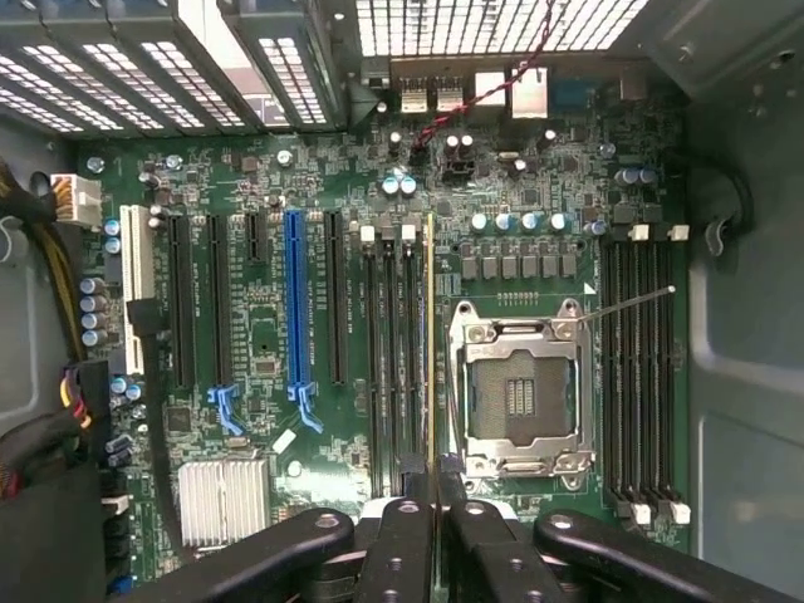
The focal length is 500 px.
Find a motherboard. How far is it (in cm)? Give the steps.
Pixel: (378, 304)
Opposite edges: (97, 354), (685, 320)
Size in pixels = √((685 - 97)² + (354 - 320)²) = 589 px
Real size ≈ 31.6 cm
Distance = focal length × real size / size in pixels = 500 × 31.6 / 589 = 26.8 cm
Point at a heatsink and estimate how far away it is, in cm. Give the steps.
Pixel: (224, 495)
Opposite edges: (180, 505), (269, 502)
Size in pixels = √((269 - 180)² + (505 - 502)²) = 89 px
Real size ≈ 4.6 cm
Distance = focal length × real size / size in pixels = 500 × 4.6 / 89 = 25.8 cm
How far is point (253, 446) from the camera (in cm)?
26.4
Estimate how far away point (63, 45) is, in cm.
16.5
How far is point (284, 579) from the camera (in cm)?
8.9
